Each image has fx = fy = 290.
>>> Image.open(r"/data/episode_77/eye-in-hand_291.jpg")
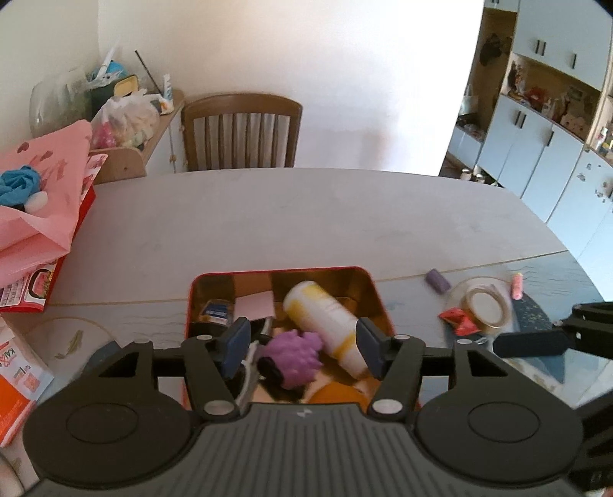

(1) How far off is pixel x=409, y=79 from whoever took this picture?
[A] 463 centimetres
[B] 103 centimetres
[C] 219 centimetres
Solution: B
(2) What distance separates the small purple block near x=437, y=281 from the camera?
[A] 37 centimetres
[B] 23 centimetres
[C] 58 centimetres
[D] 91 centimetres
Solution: A
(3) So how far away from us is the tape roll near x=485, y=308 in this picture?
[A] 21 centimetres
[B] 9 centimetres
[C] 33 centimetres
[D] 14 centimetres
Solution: C
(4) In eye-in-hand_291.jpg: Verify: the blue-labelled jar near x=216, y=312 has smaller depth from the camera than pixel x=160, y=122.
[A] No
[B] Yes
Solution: B
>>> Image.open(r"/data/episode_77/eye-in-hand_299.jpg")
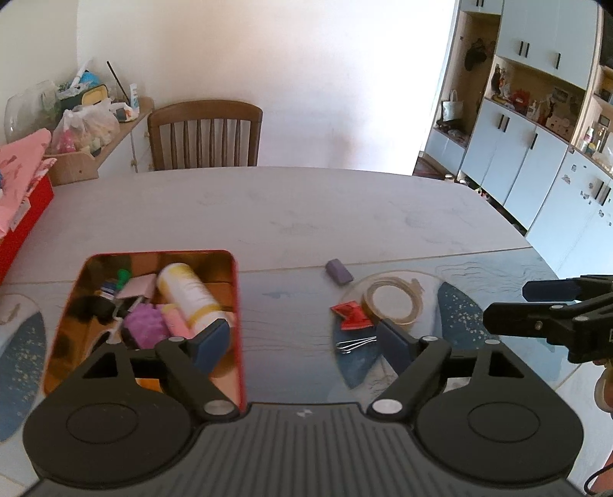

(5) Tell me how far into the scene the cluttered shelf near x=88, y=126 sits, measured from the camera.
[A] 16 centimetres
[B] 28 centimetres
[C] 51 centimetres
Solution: C
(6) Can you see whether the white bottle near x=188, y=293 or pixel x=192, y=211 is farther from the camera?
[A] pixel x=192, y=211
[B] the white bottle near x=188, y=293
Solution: A
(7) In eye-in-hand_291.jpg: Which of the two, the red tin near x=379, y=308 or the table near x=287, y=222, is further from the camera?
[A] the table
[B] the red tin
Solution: A
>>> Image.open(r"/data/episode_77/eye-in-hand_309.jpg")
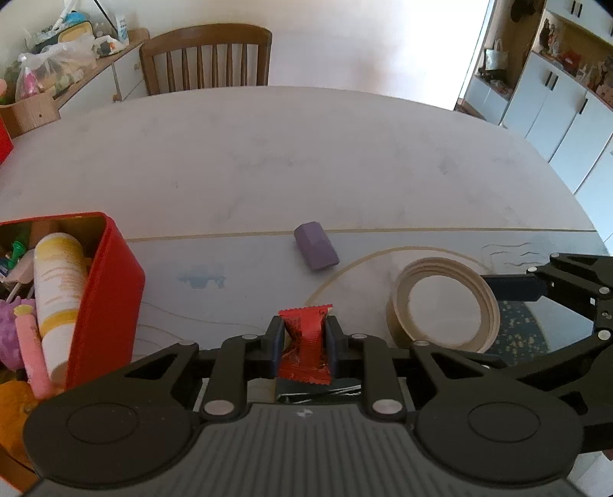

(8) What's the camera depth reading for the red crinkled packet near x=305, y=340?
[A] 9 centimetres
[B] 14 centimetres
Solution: B
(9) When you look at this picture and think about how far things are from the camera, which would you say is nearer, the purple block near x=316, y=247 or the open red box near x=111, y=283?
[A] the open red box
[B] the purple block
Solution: A
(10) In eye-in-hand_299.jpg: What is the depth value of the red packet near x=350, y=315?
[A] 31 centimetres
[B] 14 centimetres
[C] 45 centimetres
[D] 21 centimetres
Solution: A
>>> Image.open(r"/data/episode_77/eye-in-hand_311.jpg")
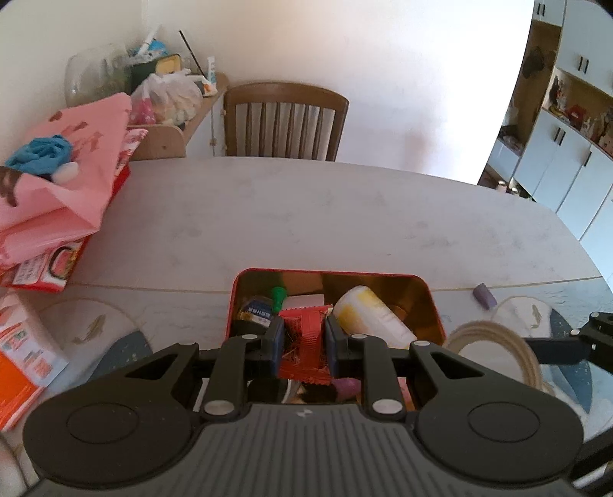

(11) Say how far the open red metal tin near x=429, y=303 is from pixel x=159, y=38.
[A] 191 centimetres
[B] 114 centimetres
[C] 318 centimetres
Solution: B
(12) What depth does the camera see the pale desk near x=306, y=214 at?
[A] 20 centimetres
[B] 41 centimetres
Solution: B
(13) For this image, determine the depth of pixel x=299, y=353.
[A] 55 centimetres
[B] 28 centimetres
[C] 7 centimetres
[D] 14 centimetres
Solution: D
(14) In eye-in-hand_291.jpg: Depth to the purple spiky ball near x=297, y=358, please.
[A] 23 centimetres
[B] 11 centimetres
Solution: A
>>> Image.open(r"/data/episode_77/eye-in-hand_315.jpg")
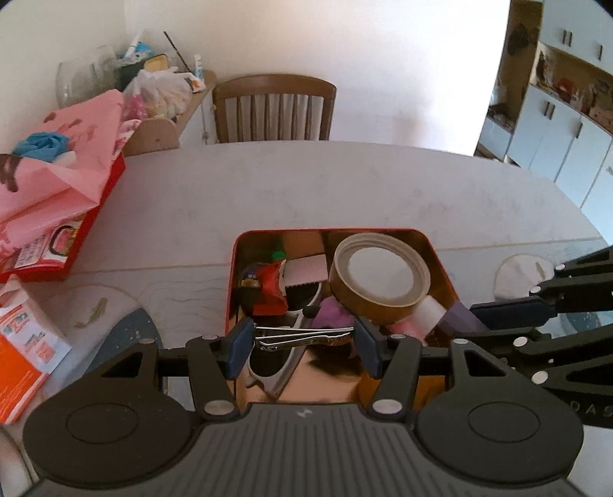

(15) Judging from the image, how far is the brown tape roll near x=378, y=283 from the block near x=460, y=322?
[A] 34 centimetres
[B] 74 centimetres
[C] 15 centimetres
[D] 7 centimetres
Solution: D
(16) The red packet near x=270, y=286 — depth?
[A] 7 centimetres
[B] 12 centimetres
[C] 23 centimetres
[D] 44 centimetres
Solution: C
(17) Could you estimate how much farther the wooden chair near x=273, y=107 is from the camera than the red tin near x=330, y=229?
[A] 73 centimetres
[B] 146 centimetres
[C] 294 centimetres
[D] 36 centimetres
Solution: A
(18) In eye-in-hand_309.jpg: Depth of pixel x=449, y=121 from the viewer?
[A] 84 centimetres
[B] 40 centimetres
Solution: B
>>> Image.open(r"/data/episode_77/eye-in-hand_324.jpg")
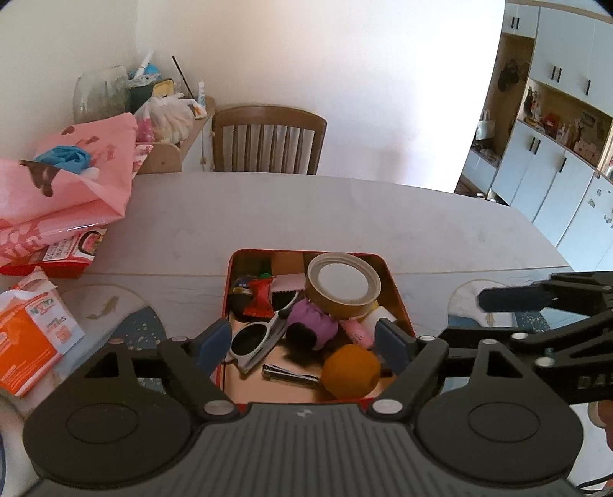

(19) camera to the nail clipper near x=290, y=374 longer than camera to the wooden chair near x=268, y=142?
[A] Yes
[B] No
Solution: B
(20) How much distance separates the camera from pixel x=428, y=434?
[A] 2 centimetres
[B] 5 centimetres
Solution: B
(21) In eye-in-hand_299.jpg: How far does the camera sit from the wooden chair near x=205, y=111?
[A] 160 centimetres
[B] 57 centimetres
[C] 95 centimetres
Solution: C
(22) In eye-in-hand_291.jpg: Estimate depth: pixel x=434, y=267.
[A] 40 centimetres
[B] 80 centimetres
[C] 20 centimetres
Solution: A
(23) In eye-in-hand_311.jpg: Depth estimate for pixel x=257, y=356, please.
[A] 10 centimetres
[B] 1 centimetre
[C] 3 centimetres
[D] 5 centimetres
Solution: A
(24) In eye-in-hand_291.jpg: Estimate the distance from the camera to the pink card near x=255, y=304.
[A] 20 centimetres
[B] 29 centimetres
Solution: B
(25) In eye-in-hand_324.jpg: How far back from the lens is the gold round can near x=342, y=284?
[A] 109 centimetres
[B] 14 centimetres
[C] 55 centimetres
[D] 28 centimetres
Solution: D
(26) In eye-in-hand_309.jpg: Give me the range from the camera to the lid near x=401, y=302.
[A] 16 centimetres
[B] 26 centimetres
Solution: A
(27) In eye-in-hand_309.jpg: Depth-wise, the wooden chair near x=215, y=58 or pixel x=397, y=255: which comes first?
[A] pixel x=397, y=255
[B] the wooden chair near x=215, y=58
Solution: A
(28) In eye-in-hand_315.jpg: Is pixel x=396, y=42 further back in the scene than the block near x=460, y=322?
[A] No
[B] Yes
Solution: B
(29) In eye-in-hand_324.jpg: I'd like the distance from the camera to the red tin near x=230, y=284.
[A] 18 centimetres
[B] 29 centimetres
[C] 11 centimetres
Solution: B
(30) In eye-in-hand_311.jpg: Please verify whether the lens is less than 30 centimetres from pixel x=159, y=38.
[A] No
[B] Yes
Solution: A
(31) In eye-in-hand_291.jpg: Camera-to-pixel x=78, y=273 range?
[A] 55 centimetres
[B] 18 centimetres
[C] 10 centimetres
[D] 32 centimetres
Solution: D
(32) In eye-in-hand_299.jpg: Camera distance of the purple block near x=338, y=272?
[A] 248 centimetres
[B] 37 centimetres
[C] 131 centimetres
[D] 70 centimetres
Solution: B
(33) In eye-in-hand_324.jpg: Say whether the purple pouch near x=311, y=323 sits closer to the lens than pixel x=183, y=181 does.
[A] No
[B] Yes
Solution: B
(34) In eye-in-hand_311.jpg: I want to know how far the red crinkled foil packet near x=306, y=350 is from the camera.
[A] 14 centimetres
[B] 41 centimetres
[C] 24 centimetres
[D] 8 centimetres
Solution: A
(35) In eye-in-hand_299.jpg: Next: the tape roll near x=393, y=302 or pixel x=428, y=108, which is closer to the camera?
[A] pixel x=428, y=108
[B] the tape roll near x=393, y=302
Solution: B
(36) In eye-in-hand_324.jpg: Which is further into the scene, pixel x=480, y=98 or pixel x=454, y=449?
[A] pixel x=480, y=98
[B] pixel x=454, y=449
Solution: A
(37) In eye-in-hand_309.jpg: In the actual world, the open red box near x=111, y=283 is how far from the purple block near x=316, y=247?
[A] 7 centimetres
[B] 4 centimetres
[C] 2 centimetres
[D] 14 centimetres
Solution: D
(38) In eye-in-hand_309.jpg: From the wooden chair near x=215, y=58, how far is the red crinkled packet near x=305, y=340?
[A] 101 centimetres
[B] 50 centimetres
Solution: A
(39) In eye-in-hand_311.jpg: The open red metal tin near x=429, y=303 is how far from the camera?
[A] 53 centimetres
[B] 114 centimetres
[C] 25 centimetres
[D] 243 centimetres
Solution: C
